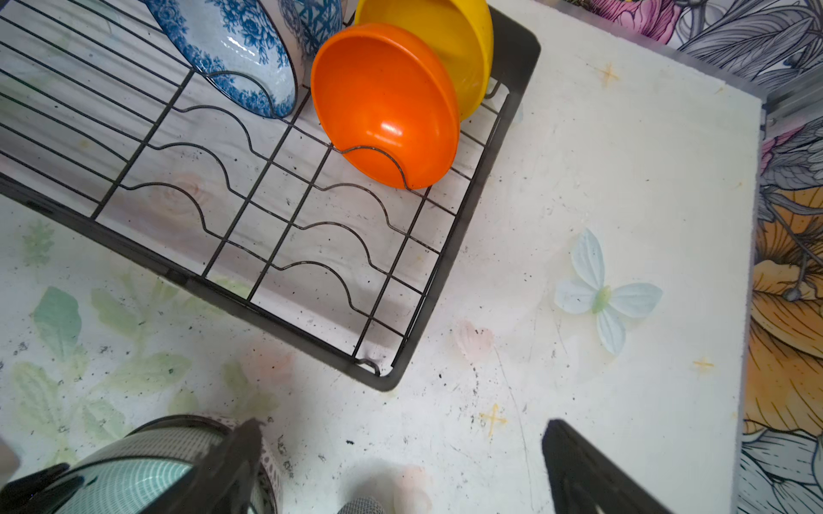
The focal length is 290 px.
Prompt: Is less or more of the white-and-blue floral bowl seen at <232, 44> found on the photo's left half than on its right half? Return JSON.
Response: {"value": "more"}

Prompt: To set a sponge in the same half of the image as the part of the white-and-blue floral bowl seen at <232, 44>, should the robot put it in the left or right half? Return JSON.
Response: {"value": "left"}

